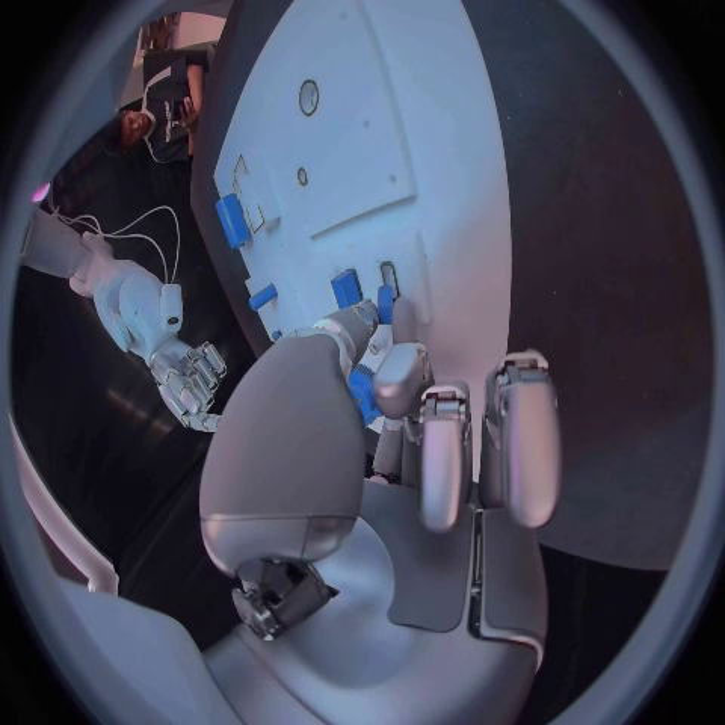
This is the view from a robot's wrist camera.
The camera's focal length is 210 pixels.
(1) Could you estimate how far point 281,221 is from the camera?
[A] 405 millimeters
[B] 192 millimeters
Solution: B
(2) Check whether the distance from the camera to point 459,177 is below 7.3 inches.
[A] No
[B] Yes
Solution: B
